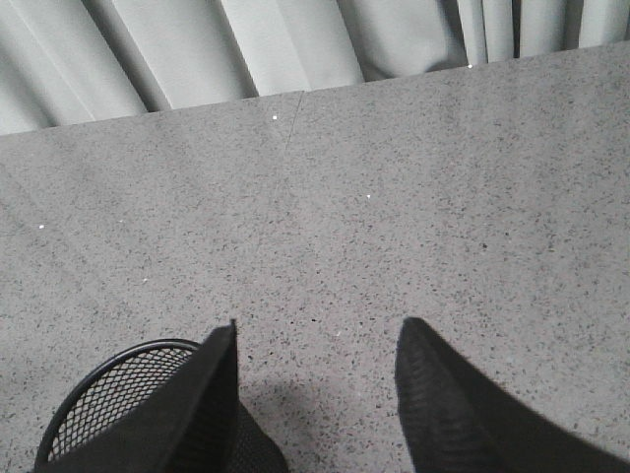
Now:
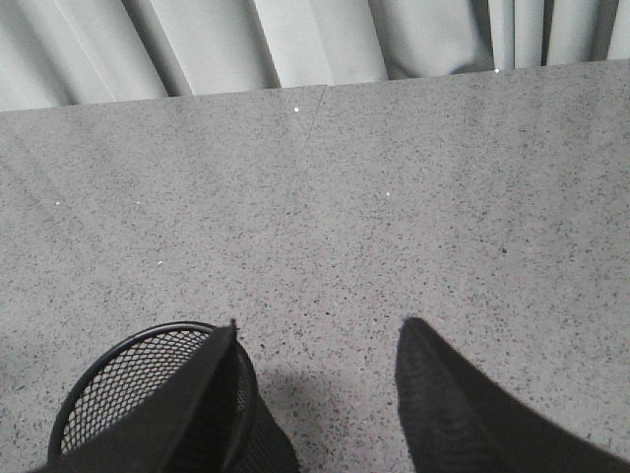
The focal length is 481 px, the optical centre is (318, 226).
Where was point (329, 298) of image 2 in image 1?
[314, 304]
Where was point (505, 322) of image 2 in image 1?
[488, 317]
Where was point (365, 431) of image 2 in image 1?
[355, 436]
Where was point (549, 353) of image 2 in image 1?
[533, 345]
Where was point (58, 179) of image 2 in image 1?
[40, 203]
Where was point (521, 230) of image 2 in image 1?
[500, 223]
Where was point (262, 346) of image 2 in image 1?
[250, 357]
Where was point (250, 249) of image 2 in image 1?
[234, 261]
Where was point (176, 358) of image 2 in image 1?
[160, 376]
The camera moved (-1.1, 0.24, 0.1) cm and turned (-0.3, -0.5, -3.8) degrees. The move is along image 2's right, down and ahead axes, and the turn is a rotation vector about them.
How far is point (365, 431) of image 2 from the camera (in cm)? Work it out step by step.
In image 1: (355, 436)
Lens distortion: small
Corrected for the turn = (355, 436) rotated by (0.3, 0.5, 3.8) degrees = (345, 435)
Parallax in x = 345 - 365 = -20 px
Pixels from centre = 345 - 318 = 27 px
Depth = (focal length × move right - pixels from centre × move ahead) / parallax = (481 × (-1.1) - 27 × 0.1) / (-20) = (-529.1 - 2.7) / (-20) = -531.8 / (-20) = 26.6 cm
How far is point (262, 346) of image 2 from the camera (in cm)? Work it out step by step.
In image 1: (250, 357)
Lens distortion: small
Corrected for the turn = (250, 357) rotated by (0.3, 0.5, 3.8) degrees = (246, 349)
Parallax in x = 246 - 262 = -16 px
Pixels from centre = 246 - 318 = -72 px
Depth = (focal length × move right - pixels from centre × move ahead) / parallax = (481 × (-1.1) - (-72) × 0.1) / (-16) = (-529.1 - (-7.2)) / (-16) = -521.9 / (-16) = 32.6 cm
